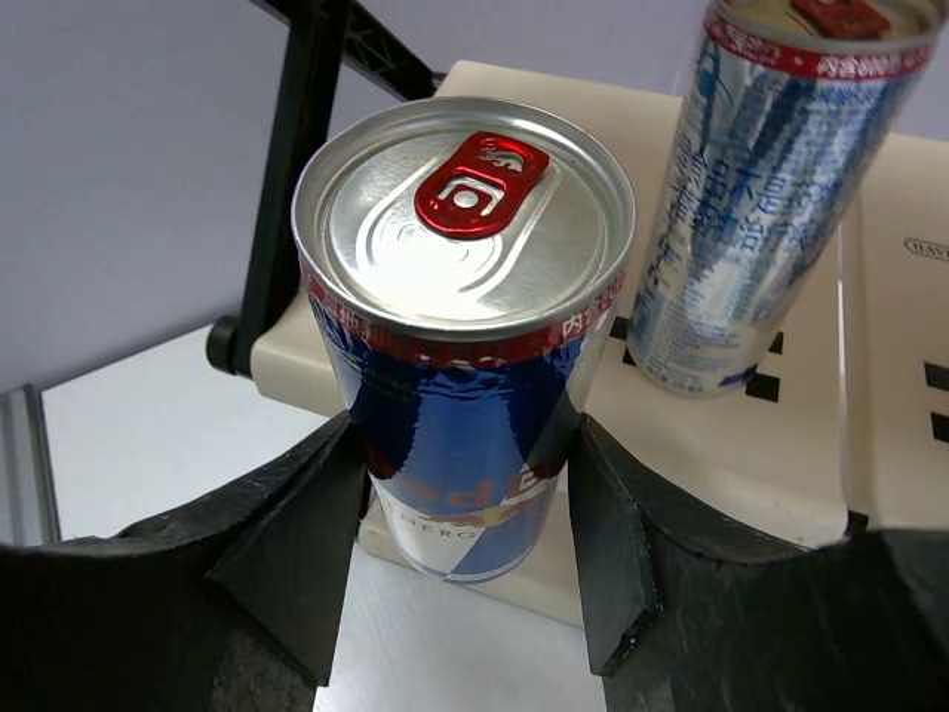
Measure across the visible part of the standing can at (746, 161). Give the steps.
Physical span ≈ 5.2 cm
Edge pixels: (678, 123), (841, 214)
Span in the image = √((841 - 678)² + (214 - 123)²) = 187 px
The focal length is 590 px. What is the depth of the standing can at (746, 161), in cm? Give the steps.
Distance from the camera = focal length × physical span / span in the image = 590 × 5.2 / 187 = 16.4 cm
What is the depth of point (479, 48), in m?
0.499
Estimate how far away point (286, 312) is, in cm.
25.2
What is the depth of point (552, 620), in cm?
38.8
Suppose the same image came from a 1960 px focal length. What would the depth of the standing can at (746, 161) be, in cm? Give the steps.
Distance from the camera = focal length × physical span / span in the image = 1960 × 5.2 / 187 = 54.5 cm
